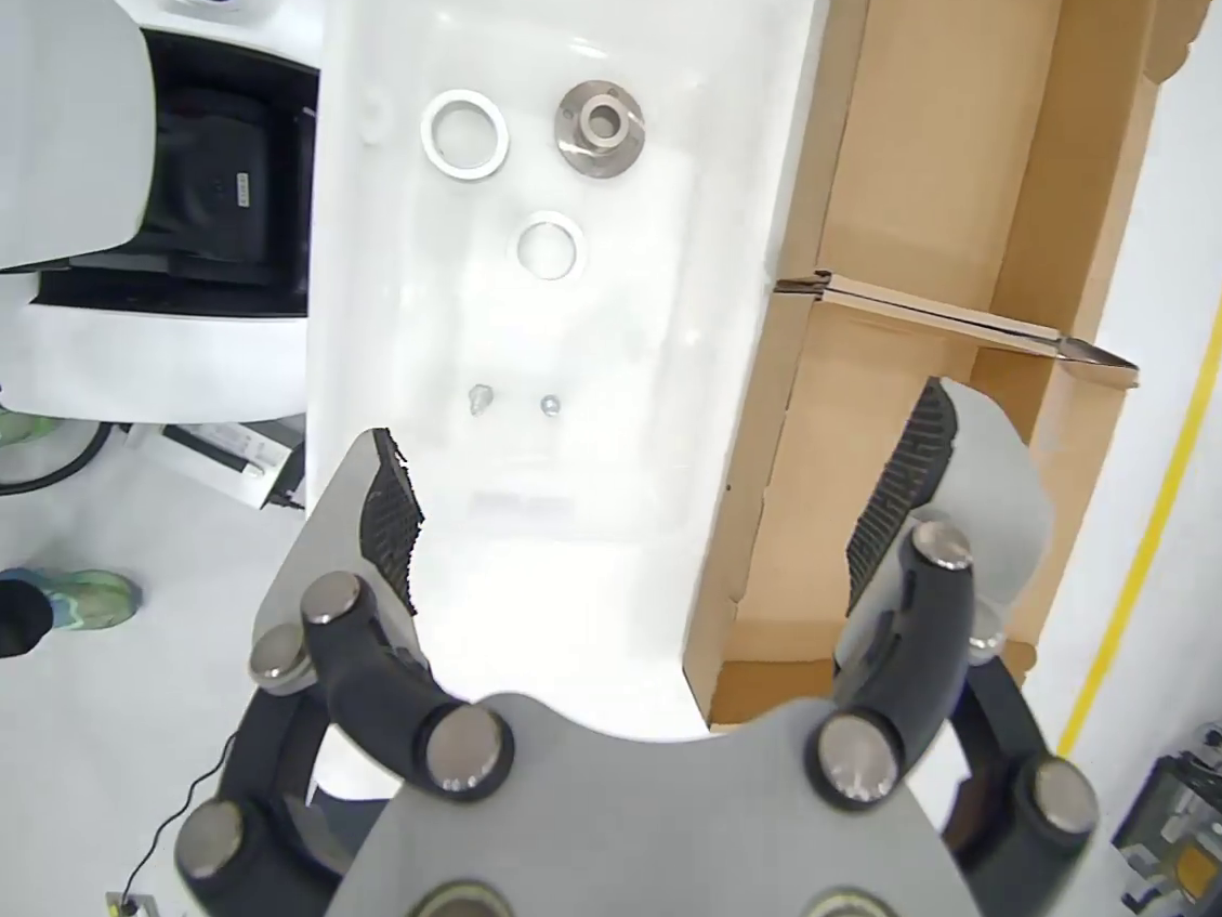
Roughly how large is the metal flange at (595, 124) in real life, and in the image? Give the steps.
Physical span ≈ 5.6 cm
Edges: (565, 95), (634, 163)
Span in the image = √((634 - 565)² + (163 - 95)²) = 97 px
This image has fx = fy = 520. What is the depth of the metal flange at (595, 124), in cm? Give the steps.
Distance = focal length × physical span / span in the image = 520 × 5.6 / 97 = 30.0 cm
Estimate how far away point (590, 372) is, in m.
0.36
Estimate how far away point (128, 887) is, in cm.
109.0
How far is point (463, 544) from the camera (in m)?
0.37
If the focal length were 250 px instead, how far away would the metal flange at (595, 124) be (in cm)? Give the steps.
Distance = focal length × physical span / span in the image = 250 × 5.6 / 97 = 14.4 cm
